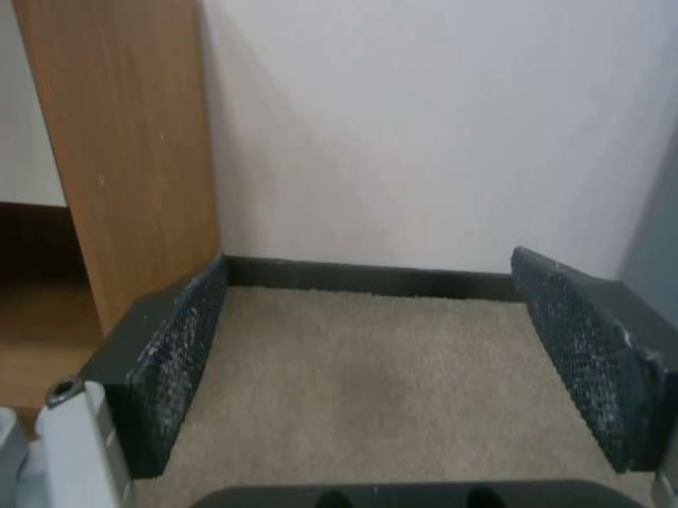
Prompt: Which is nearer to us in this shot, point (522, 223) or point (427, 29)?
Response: Point (427, 29).

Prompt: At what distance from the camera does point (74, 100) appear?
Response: 12.2 inches.

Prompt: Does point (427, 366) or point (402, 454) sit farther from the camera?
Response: Point (427, 366).

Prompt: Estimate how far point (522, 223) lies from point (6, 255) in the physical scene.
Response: 39.5 inches.

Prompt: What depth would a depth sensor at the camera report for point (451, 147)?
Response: 25.4 inches.

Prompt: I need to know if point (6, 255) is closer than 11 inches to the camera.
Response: No.

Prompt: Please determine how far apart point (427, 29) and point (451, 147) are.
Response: 6.5 inches.

